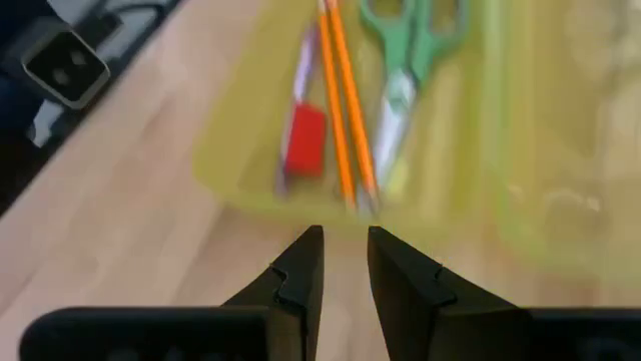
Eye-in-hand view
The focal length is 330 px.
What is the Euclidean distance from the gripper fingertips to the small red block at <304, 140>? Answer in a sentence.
The gap between the jaw tips and the small red block at <304, 140> is about 0.092 m.
